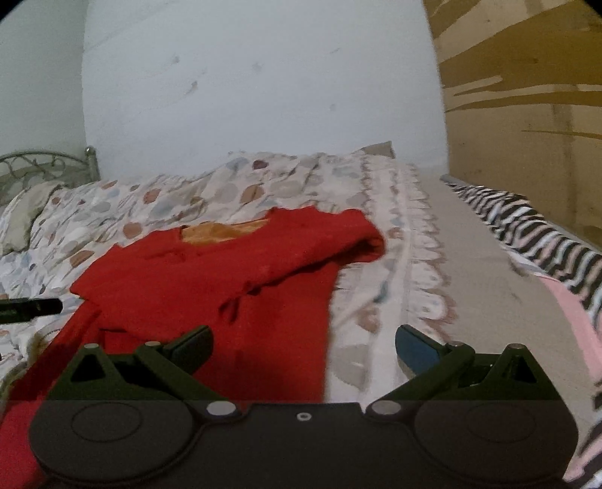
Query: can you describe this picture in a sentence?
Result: a black gripper faces a bed with a patterned cover and a red garment laid over it, with a pale wall behind and a brown cardboard-like surface on the right.
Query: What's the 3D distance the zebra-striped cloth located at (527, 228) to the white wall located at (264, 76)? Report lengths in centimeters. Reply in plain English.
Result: 144.3 cm
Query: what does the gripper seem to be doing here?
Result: it looks like it's getting ready to handle or fold the clothing on the bed.
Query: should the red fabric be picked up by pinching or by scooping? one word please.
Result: pinching
